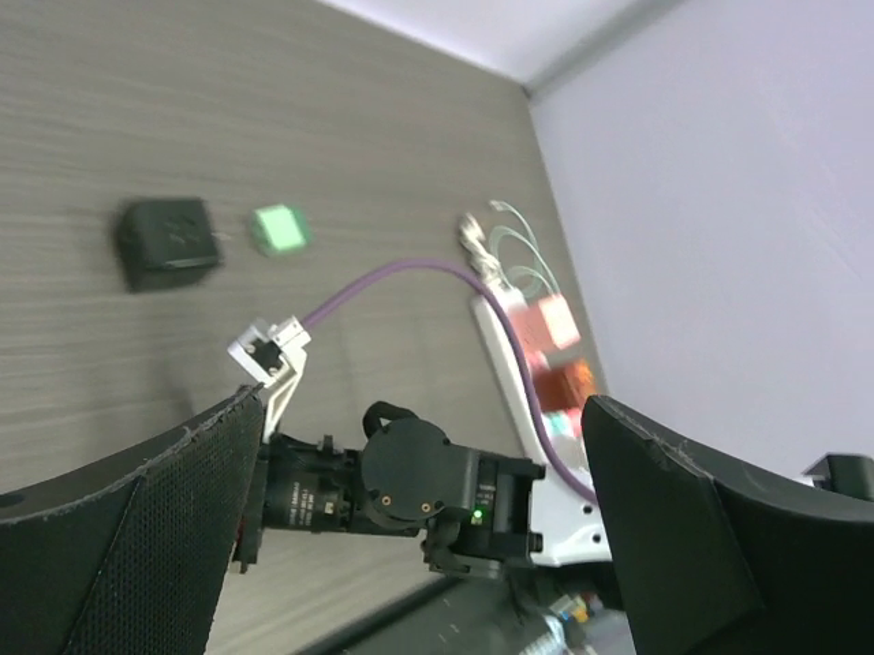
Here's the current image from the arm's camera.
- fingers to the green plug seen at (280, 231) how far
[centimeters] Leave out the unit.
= 40.3
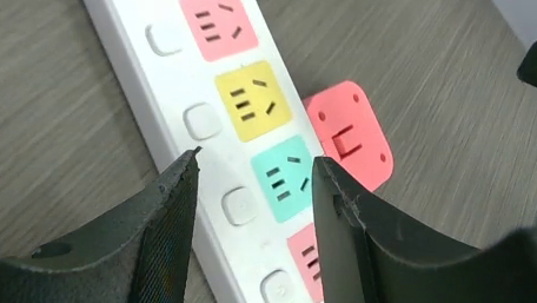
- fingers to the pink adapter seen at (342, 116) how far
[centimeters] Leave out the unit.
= 12.8
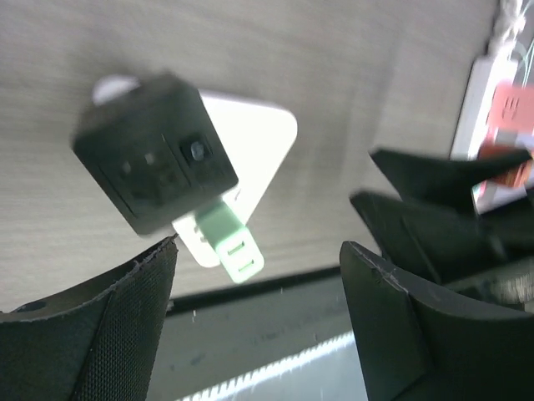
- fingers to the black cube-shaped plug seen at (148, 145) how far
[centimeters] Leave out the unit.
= 6.6
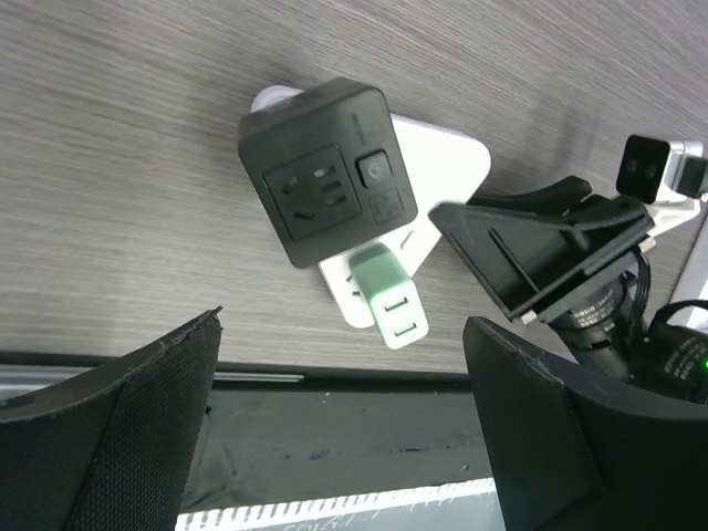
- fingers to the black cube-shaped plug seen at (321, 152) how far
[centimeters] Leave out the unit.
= 6.5
